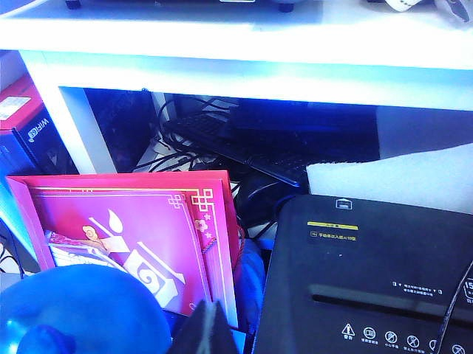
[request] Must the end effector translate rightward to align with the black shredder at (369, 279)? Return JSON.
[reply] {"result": true}
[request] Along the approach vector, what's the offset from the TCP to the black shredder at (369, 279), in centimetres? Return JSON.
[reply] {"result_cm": 22.8}
